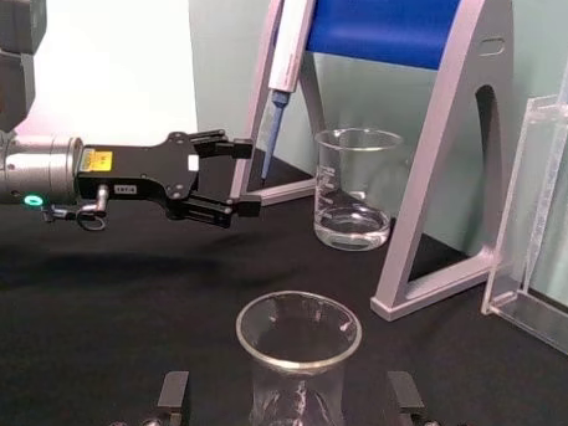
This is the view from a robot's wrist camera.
Of point [155, 249] and the flask at [297, 424], the more remote from the camera is point [155, 249].
Of point [64, 213] and point [361, 188], the lower depth value goes to point [64, 213].
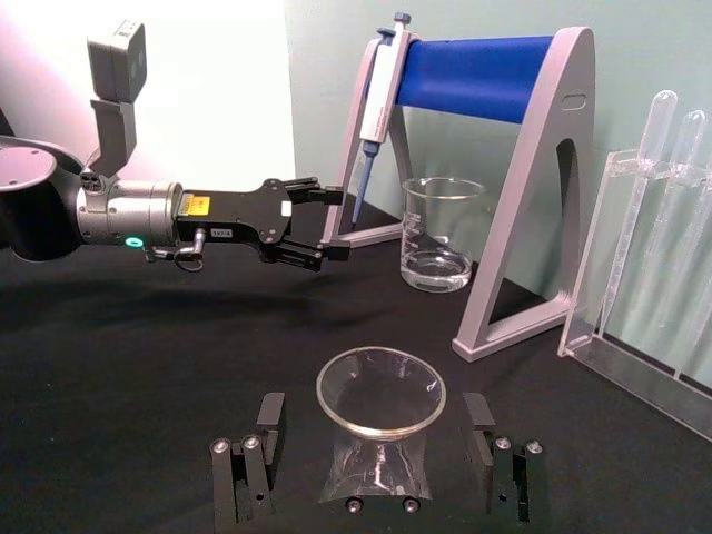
Of point [41, 168] and point [623, 147], the more remote from the camera is point [623, 147].
Of point [668, 27] and point [235, 107], the lower depth value goes to point [668, 27].
